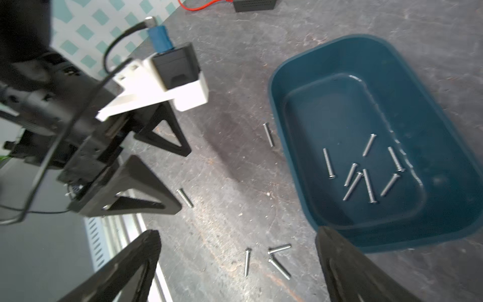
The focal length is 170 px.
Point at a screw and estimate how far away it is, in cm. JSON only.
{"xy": [373, 135], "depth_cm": 24.7}
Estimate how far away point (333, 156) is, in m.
0.258
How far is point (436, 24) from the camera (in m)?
0.275
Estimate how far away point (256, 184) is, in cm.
28.4
